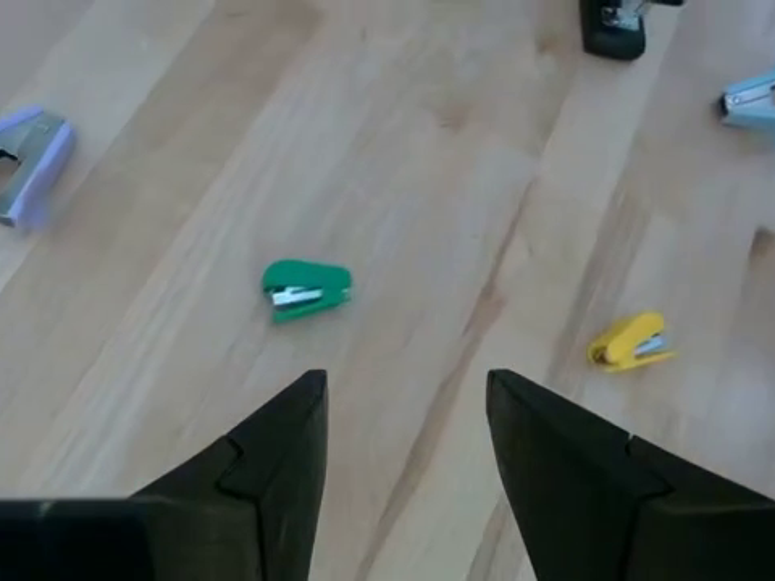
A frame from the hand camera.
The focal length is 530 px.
<question>Tapping the stapler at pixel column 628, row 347 on its right side as the camera sees it: will that move the stapler away from the purple staple remover?</question>
<answer>no</answer>
<question>Which direction, right or left, must x grow across the image so that the stapler gets a larger x than the purple staple remover?</question>
<answer>right</answer>
<question>If your eyes travel up the frame, which of the stapler or the purple staple remover is the final one they meet?</question>
<answer>the purple staple remover</answer>
